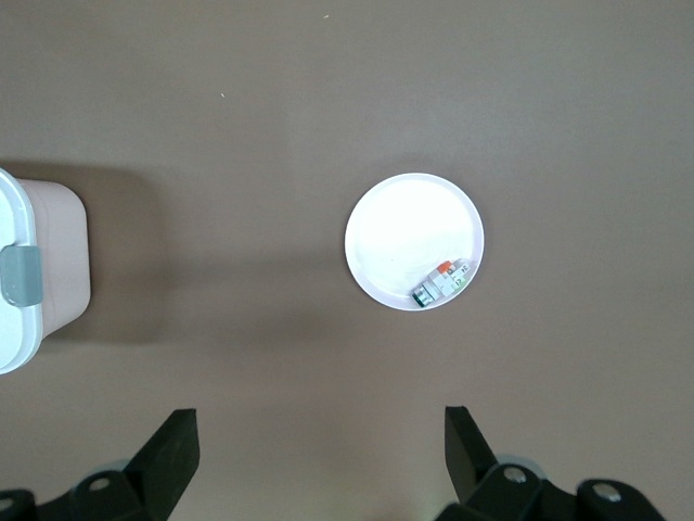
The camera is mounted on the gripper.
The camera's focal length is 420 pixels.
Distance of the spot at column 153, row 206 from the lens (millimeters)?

Looks like 581 millimeters.

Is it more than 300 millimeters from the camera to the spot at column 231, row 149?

Yep

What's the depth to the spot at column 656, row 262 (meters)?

About 0.567 meters.

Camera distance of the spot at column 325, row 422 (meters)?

It's 0.628 meters away.

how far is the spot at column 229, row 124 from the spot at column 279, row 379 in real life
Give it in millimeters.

About 366 millimeters.

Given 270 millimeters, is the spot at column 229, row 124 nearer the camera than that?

Nope

